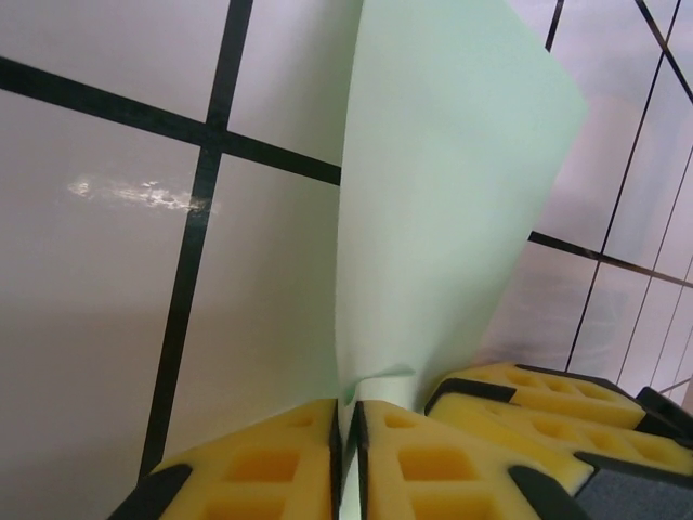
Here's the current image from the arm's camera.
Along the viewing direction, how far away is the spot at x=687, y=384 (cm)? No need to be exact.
Approx. 47cm
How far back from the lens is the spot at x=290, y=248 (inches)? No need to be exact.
Approx. 4in
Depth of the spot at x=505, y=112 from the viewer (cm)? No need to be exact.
Approx. 12cm
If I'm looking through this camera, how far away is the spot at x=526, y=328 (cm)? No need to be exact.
Approx. 17cm
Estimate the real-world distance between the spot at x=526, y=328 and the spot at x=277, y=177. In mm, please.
Approx. 131mm
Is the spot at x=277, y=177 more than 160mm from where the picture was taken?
No
